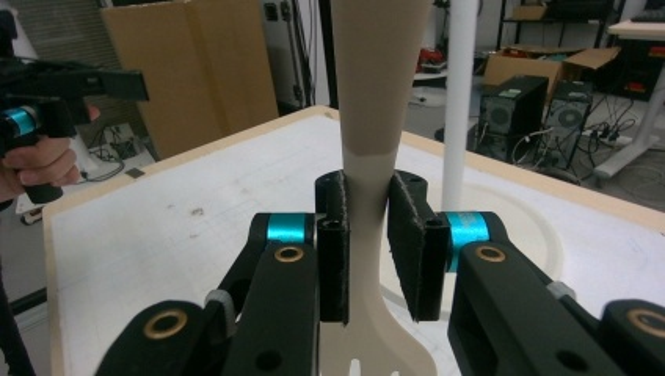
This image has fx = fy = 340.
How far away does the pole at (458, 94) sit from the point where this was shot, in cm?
Roughly 27.9 cm.

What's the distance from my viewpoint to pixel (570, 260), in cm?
Maybe 32.2 cm.

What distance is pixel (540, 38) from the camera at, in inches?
108.6 in or so.

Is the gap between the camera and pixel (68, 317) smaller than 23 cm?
No.

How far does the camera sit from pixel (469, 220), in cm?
Around 8.0 cm.

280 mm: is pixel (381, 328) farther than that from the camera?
No.

